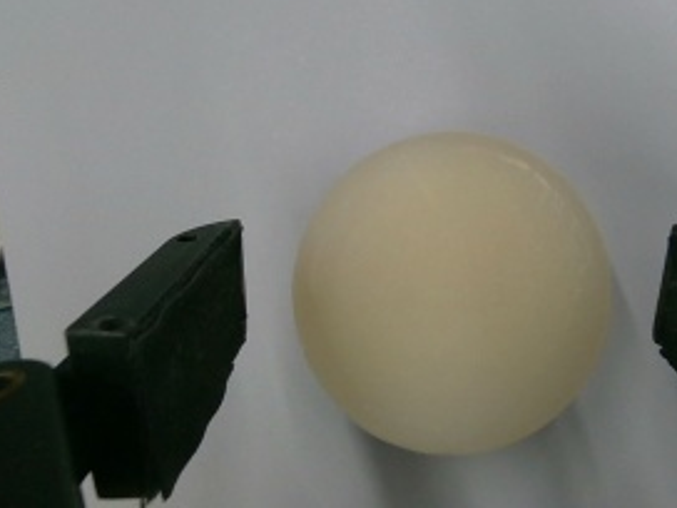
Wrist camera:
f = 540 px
Q1. Would the soap bar @ [451, 290] make it through a 10 centimetres-wide passage? (Y/N)
A1. Y

Q2. What's the camera's distance to the soap bar @ [451, 290] in centimeters?
A2. 10.3 centimetres

